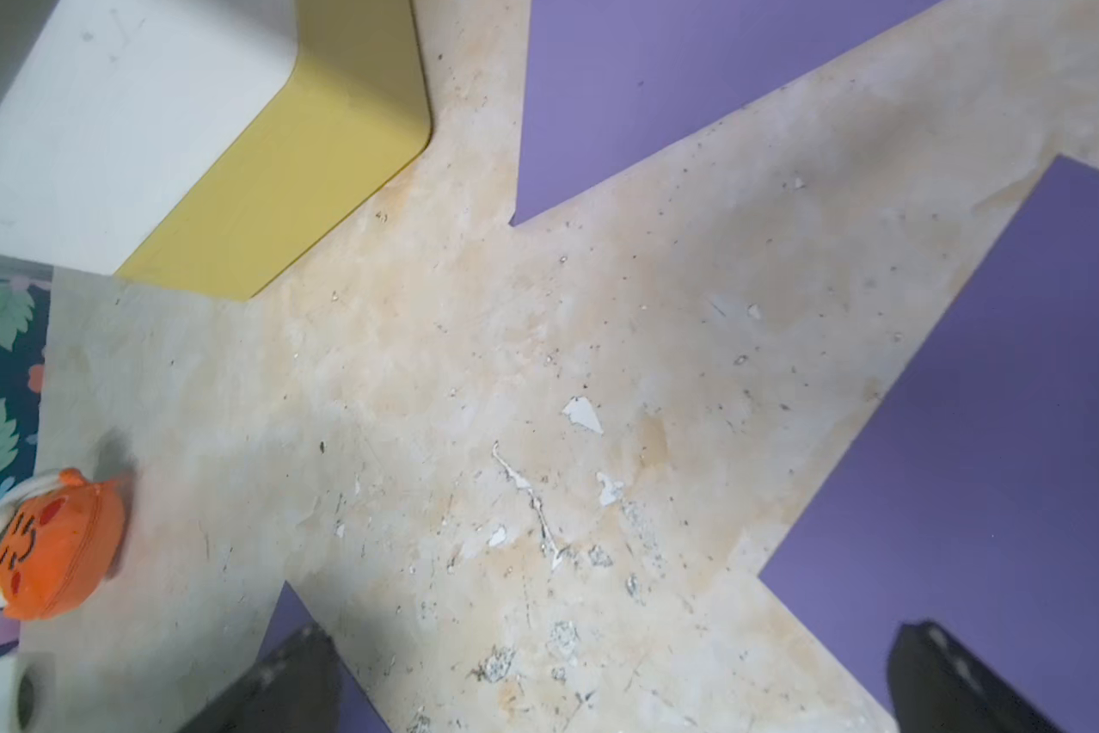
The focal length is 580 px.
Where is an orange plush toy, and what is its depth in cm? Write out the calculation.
Location: (44, 540)
Opposite edges: (14, 488), (76, 605)
Span in pixels = √((76 − 14)² + (605 − 488)²) = 132 px
Physical span ≈ 9.3 cm
Distance = focal length × physical span ÷ span in pixels = 580 × 9.3 ÷ 132 = 40.9 cm
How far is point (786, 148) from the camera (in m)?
0.204
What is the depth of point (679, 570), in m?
0.200
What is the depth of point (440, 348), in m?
0.284
